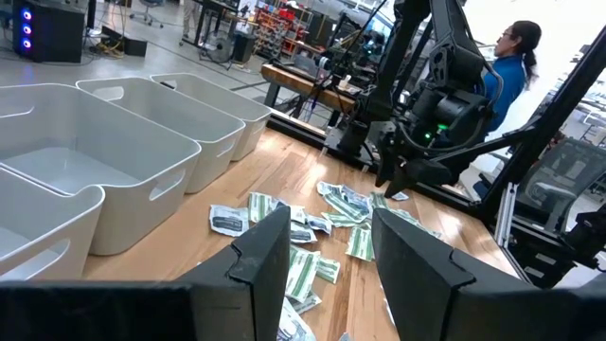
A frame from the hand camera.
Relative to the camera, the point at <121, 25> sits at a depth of 142.7 in.
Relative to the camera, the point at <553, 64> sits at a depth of 114.6 in.
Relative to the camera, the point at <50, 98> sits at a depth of 13.9 in.
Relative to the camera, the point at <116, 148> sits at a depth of 15.1 in.
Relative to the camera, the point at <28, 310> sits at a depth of 1.4 in.
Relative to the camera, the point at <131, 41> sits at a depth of 123.1 in.
